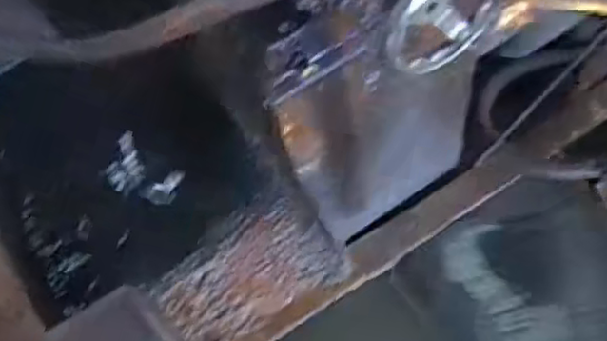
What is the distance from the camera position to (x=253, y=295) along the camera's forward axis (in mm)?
791

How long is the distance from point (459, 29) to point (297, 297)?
408 mm

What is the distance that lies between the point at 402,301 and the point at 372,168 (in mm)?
333

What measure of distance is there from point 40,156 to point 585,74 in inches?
33.96

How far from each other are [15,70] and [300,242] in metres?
0.508

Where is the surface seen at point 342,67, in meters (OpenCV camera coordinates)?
(0.036, -0.096, 0.609)

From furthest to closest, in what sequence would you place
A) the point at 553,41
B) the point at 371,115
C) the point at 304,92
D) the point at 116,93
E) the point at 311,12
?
the point at 116,93, the point at 553,41, the point at 371,115, the point at 304,92, the point at 311,12

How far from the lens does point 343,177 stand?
31.56 inches

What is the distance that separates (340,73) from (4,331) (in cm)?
71.6

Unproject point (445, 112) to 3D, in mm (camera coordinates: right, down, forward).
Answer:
(184, -75, 834)

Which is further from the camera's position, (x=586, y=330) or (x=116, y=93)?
(x=116, y=93)

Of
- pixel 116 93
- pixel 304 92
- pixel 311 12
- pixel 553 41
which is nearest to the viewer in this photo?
pixel 311 12

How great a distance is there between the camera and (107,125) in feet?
3.750

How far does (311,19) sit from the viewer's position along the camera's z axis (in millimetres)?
532

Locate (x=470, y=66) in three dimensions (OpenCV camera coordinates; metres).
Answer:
(0.199, -0.124, 0.764)

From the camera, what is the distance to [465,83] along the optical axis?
788 millimetres

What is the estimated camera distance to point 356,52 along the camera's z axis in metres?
0.601

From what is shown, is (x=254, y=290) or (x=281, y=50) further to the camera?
(x=254, y=290)

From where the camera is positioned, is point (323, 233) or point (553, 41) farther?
point (553, 41)

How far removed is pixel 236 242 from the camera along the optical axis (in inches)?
30.81

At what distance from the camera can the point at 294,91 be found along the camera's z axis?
0.595 m

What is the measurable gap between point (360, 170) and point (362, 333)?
398 millimetres

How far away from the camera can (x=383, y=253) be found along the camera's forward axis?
97.5 cm
